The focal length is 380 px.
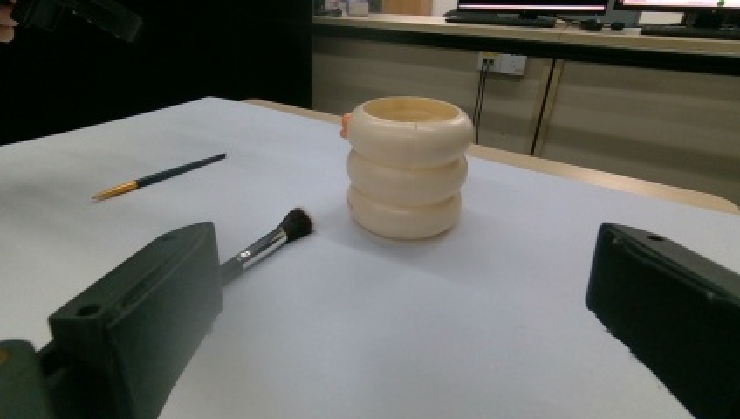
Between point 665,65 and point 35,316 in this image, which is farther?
point 665,65

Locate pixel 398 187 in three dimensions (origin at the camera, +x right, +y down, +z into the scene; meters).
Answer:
(0.022, -0.016, 0.288)

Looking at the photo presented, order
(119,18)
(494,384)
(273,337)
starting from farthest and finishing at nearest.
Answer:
(119,18) → (273,337) → (494,384)

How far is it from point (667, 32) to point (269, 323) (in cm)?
164.1

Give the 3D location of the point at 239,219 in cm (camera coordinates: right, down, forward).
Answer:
(-11.6, 1.0, 34.1)

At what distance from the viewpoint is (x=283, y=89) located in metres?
1.386

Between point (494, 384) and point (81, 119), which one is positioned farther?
point (81, 119)

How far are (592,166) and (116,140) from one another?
151.1 cm

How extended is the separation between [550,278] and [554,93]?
1.327 m

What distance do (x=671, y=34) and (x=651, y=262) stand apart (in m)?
1.649

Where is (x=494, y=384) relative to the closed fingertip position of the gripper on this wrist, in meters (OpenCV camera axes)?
(0.058, 0.088, 0.090)

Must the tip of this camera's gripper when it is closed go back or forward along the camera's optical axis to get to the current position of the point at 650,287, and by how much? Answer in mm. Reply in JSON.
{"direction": "back", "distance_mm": 41}

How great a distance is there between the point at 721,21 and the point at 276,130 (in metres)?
1.670

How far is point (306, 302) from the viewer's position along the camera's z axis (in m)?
0.253

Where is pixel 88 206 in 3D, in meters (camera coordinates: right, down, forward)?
(-0.266, -0.001, 0.355)

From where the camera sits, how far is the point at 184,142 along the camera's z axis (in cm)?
50.1

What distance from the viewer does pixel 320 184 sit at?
1.334 ft

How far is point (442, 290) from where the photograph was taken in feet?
0.871

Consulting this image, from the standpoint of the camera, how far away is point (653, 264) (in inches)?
2.77

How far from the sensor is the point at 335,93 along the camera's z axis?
1.814 metres

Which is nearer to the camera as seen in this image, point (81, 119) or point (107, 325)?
point (107, 325)

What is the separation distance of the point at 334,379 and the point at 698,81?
5.001 ft

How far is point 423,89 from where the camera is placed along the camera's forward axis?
5.249 ft

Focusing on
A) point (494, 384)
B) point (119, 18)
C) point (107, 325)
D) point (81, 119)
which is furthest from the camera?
point (81, 119)

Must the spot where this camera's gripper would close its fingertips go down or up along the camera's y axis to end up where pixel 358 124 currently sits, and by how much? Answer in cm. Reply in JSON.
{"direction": "up", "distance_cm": 7.0}

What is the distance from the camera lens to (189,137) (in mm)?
519

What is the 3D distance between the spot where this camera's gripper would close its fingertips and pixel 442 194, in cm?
19.1
